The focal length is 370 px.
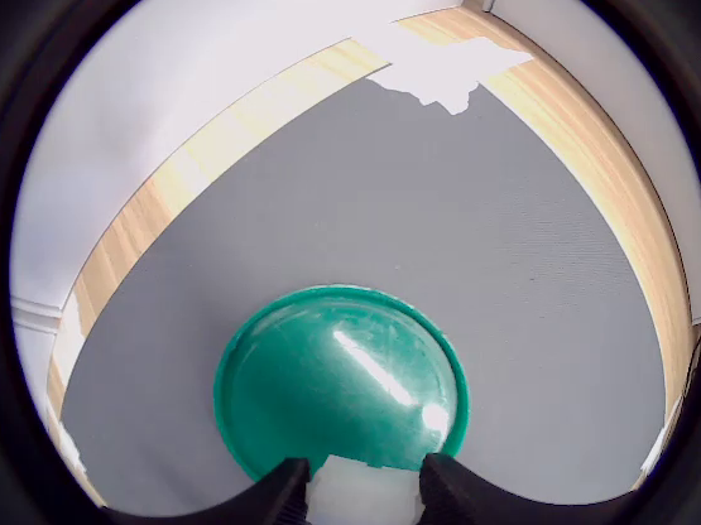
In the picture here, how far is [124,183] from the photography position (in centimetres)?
12.0

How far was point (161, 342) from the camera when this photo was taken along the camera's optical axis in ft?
0.39

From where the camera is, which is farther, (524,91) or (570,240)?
(524,91)

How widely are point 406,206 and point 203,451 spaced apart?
0.12m

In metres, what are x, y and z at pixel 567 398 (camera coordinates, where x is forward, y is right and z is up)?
(0.111, 0.092, -0.057)

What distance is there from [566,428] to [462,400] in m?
0.06

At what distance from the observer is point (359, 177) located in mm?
132

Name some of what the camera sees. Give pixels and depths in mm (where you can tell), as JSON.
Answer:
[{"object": "green lid", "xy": [340, 383], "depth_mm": 112}, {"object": "white terminal", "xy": [361, 495]}]

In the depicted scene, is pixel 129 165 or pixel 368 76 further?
pixel 368 76

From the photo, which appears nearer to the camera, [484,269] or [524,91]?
[484,269]

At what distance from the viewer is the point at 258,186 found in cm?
13.1

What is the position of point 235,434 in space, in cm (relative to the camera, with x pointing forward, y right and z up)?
(10.6, -4.2, -6.1)

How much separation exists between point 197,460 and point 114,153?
12.9 cm

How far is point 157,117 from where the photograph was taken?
0.11 meters

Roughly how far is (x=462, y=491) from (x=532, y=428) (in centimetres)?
8.1

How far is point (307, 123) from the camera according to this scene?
0.453 ft

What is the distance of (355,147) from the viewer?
0.444 feet

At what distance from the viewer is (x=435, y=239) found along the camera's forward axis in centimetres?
12.7
